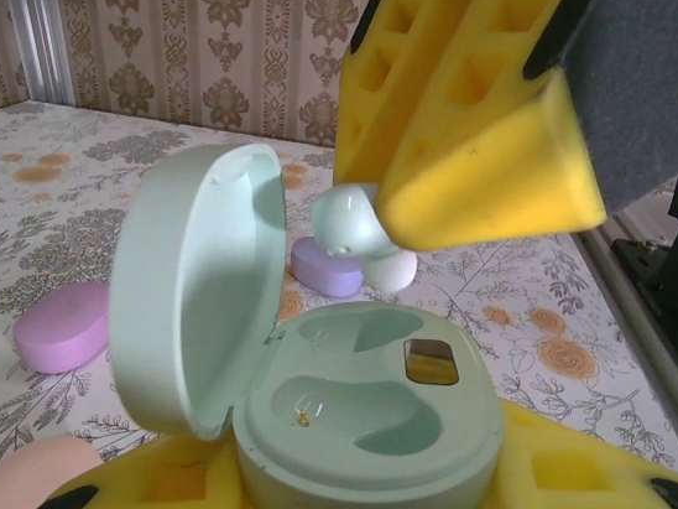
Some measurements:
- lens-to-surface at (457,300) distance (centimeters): 37
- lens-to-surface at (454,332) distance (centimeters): 9
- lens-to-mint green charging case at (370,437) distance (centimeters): 7
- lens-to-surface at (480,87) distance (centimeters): 8
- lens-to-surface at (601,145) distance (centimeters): 8
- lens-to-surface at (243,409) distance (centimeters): 7
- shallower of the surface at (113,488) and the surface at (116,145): surface at (113,488)
